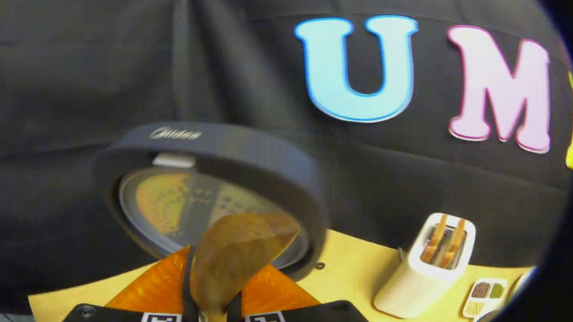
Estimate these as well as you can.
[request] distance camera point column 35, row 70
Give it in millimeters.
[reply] roughly 493 millimeters
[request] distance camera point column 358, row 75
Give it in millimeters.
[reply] roughly 602 millimeters
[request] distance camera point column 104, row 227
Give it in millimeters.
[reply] roughly 913 millimeters
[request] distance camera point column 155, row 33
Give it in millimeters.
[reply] roughly 756 millimeters
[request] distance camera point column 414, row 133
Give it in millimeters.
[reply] roughly 593 millimeters
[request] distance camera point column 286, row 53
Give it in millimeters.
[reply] roughly 623 millimeters
